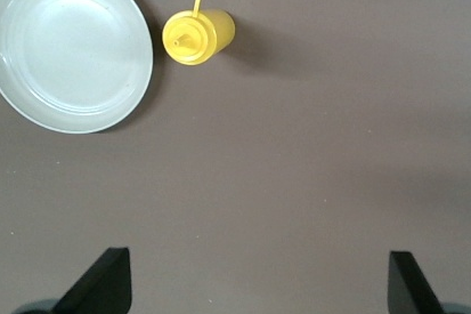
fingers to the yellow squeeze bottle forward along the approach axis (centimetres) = 22.1
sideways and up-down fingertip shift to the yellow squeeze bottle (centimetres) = 7.0 to the left; 9.0 up
